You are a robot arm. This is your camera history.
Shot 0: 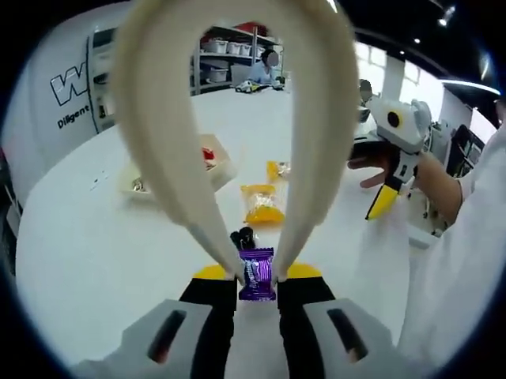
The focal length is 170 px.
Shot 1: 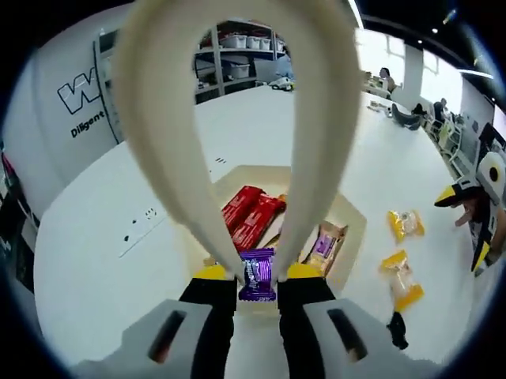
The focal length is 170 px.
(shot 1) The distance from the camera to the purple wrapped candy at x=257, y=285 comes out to 9.7 centimetres.
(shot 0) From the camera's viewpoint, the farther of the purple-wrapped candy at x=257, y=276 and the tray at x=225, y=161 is the tray.
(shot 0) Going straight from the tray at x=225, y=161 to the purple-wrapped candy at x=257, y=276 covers 19.3 centimetres.
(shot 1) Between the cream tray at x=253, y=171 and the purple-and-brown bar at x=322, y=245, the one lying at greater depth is the cream tray.
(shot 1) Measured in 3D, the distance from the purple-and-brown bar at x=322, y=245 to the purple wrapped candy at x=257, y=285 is 8.6 centimetres.
